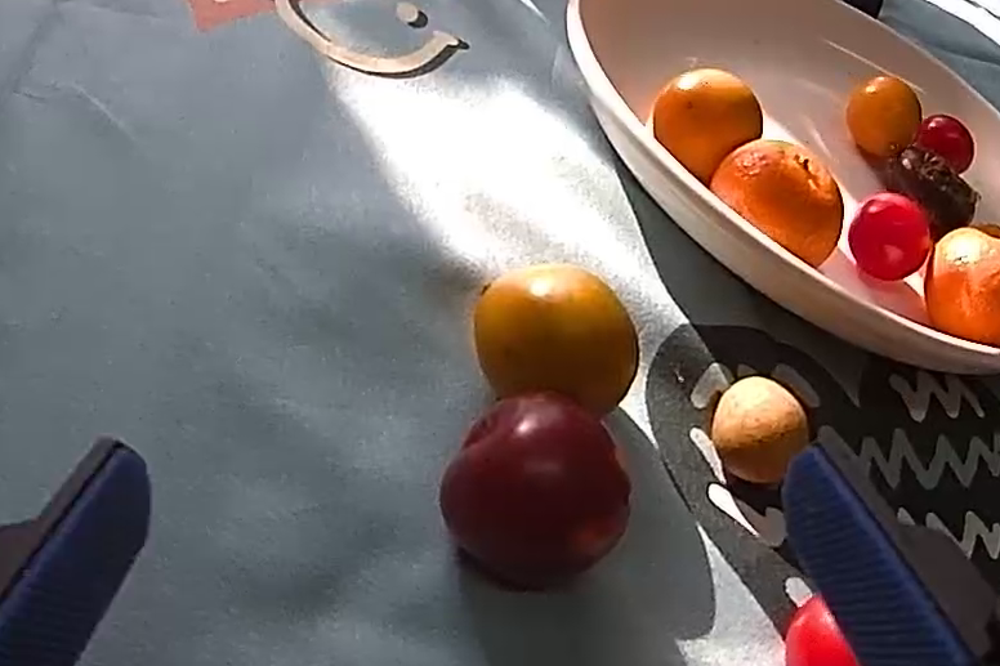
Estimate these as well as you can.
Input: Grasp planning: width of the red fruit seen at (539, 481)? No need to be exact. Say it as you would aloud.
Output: Thirty-eight millimetres
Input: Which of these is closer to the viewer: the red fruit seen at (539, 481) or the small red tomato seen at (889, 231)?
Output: The red fruit
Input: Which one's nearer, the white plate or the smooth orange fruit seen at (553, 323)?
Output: The smooth orange fruit
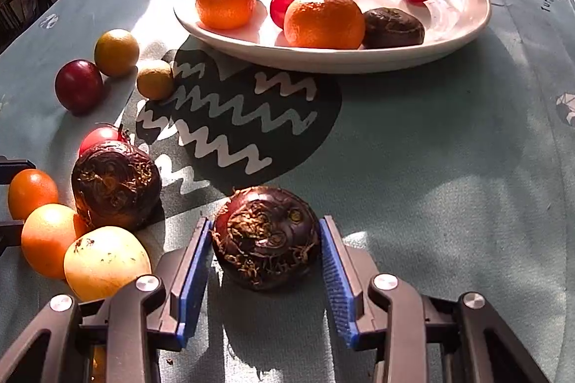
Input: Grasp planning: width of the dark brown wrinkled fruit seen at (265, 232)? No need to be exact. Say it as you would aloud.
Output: Forty millimetres
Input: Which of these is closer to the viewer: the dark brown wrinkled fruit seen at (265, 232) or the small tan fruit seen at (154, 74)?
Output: The dark brown wrinkled fruit
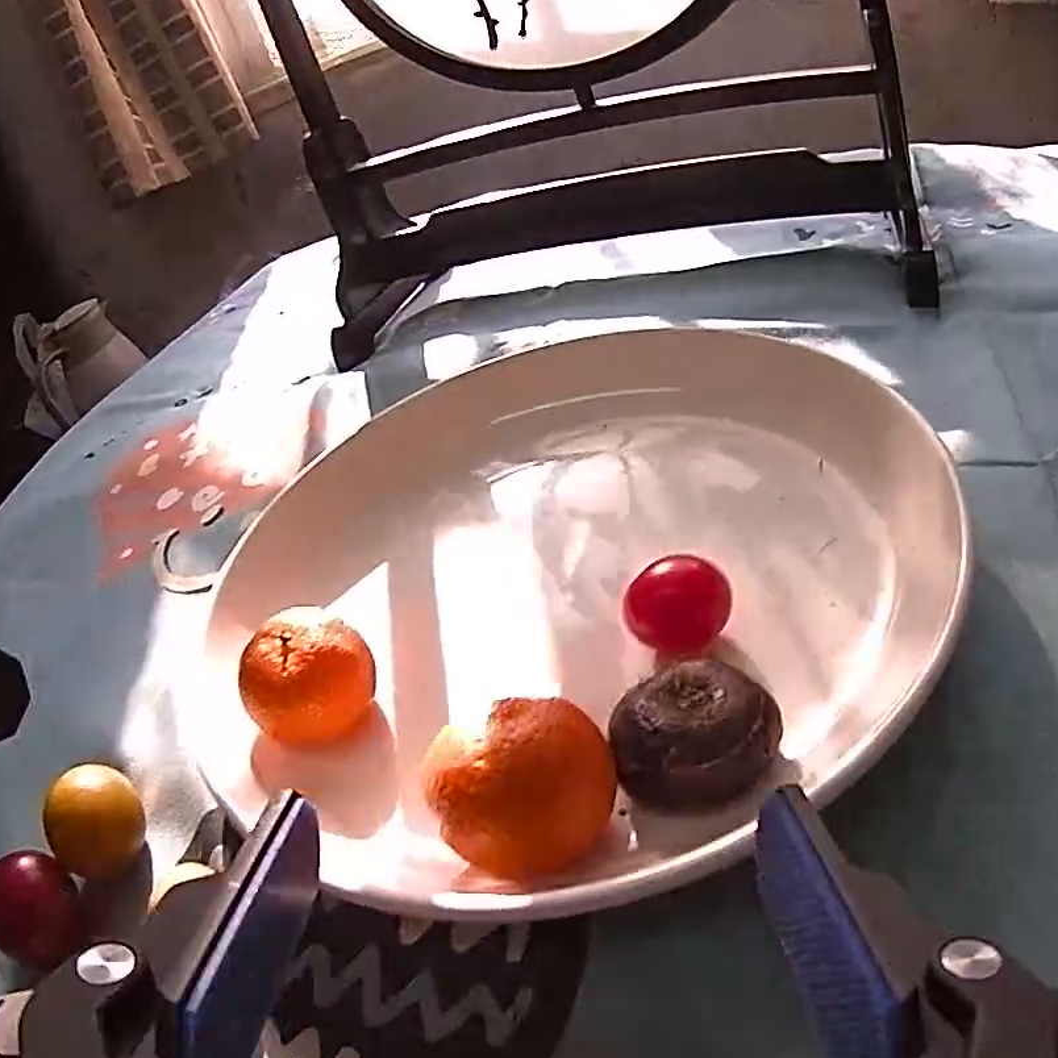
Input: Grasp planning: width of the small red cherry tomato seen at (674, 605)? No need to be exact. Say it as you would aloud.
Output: Twenty-nine millimetres
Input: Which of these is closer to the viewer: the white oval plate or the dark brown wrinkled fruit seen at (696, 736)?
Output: The dark brown wrinkled fruit
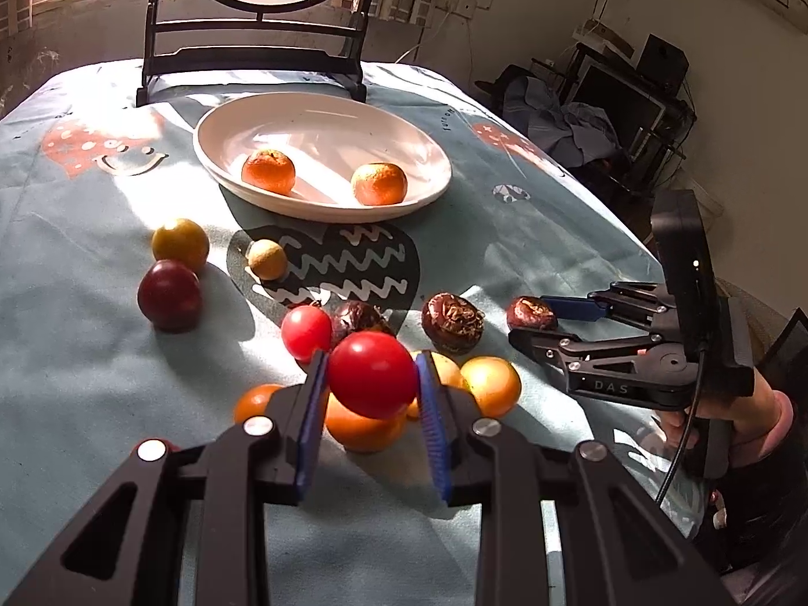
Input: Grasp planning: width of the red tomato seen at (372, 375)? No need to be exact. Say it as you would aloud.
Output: Thirty millimetres
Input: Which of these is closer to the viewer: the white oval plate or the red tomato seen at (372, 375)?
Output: The red tomato
